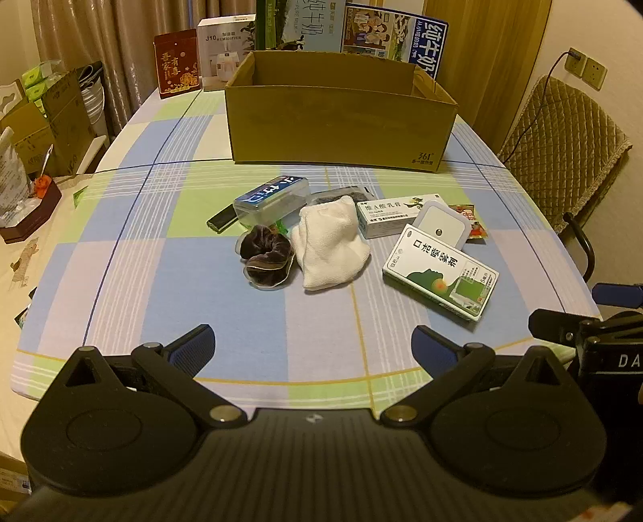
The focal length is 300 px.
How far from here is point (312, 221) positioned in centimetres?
29.9

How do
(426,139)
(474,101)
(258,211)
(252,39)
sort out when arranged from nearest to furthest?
(258,211) → (426,139) → (252,39) → (474,101)

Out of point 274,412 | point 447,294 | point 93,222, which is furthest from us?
point 93,222

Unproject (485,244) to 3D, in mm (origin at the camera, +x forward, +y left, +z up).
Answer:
(361, -233, 14)

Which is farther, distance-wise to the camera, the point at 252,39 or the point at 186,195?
the point at 252,39

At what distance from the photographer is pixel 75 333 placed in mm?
241

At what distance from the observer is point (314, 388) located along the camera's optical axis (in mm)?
241

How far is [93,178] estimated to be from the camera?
0.409m

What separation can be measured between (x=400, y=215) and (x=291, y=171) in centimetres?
18.1

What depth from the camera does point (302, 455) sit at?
4.8 centimetres

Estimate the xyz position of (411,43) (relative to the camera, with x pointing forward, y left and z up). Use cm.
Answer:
(59.5, -24.7, 53.7)

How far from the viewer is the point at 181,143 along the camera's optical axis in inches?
18.56

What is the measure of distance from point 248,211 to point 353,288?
0.462 feet

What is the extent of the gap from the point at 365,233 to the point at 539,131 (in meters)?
0.864

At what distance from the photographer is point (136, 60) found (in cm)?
113.9

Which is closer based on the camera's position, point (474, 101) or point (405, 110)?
point (405, 110)

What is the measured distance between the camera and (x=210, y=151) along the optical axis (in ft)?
1.505

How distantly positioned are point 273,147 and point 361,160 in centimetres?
13.4

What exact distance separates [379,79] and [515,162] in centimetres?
67.1

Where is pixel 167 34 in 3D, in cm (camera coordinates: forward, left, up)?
(48.1, 33.1, 49.9)

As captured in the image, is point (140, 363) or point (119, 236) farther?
point (119, 236)

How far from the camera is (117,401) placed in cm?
5.4

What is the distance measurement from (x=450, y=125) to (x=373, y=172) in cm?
14.2
